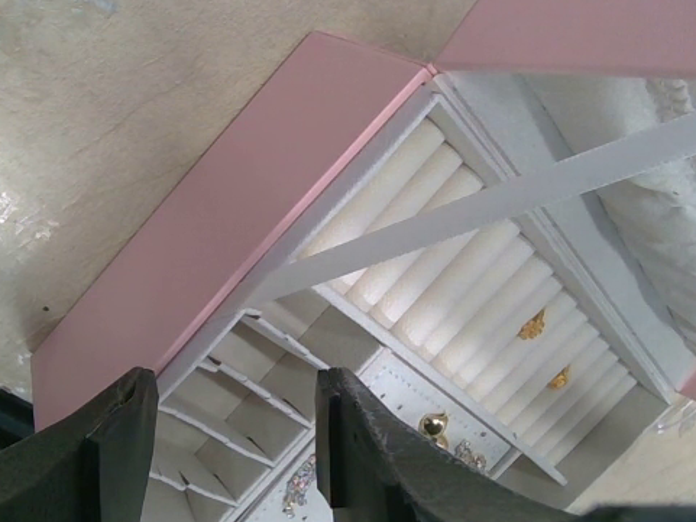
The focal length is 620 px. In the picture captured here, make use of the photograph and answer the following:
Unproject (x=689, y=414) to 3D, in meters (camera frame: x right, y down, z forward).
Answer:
(0.264, 0.120, 0.513)

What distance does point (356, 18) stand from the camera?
24.1 cm

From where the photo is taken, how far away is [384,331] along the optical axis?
8.50 inches

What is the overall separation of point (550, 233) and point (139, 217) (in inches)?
5.95

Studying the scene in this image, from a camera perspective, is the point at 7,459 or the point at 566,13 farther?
the point at 566,13

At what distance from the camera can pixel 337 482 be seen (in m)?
0.12

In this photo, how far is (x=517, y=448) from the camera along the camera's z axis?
0.936ft

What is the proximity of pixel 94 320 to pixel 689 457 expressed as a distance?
20.56 inches

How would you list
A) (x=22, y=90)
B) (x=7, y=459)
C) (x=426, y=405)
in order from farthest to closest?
(x=426, y=405)
(x=22, y=90)
(x=7, y=459)

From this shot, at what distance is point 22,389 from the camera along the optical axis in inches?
9.55

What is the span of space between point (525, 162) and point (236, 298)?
10.0 centimetres

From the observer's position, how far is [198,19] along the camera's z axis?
213mm

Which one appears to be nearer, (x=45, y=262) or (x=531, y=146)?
(x=531, y=146)

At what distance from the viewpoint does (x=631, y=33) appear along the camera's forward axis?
13.4 cm

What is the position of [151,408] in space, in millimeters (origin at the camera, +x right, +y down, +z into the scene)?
(-42, 32, 128)

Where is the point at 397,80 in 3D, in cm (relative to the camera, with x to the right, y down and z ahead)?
(1.3, -5.0, 17.7)

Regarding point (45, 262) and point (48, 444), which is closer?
point (48, 444)

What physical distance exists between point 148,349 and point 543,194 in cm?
12.0

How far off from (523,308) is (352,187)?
11.1cm

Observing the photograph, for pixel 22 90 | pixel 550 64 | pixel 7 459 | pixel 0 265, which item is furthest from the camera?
pixel 0 265

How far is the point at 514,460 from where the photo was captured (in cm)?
30.4

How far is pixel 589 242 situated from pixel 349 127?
108 mm

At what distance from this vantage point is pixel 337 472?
120 mm
